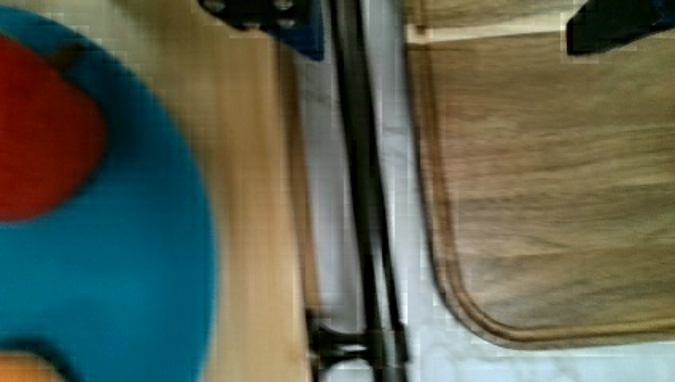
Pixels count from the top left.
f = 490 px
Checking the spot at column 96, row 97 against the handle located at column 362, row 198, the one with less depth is the spot at column 96, row 97.
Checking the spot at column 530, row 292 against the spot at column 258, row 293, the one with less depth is the spot at column 258, row 293.
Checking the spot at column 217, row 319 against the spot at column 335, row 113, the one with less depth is the spot at column 217, row 319.
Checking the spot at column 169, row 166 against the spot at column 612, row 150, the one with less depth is the spot at column 169, row 166.
